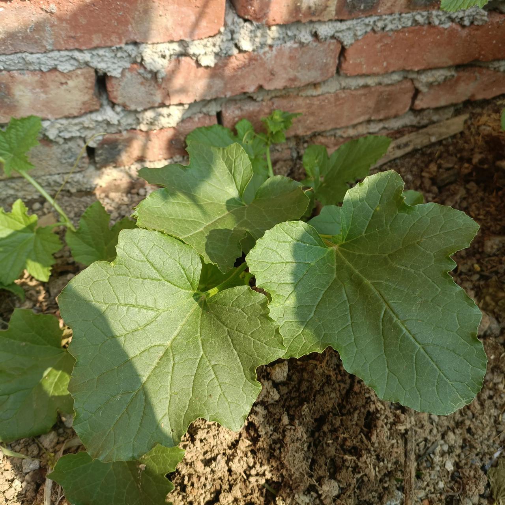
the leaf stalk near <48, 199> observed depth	61.6 centimeters.
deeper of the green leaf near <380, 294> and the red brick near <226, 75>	The red brick.
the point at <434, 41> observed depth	65.4 centimeters.
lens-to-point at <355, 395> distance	55.7 centimeters.
